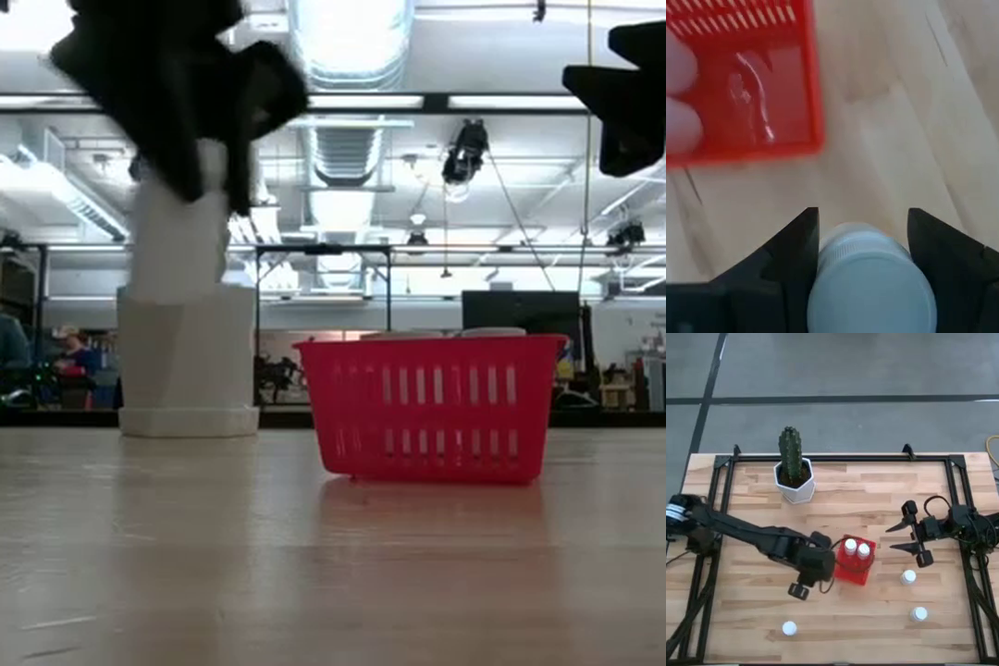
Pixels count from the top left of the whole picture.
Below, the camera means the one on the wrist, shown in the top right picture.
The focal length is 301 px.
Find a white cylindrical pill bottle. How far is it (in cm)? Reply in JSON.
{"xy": [872, 276], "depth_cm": 7.6}
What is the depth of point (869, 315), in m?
0.075
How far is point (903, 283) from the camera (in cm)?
7.6
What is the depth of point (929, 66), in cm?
24.6
